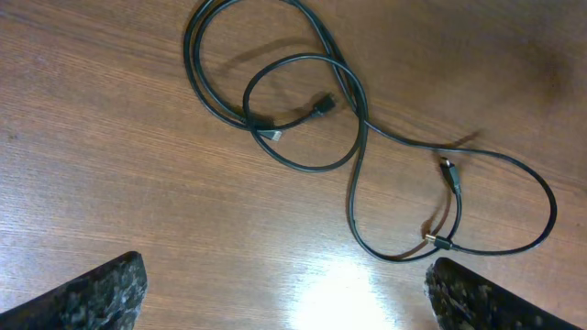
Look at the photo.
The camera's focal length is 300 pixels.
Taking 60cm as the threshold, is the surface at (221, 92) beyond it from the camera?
No.
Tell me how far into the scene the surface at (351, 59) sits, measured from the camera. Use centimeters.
33.1cm.
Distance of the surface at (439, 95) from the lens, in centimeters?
36.6cm.
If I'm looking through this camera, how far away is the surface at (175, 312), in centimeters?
32.4cm.
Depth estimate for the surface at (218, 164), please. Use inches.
12.2in.
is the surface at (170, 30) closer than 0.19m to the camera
No.
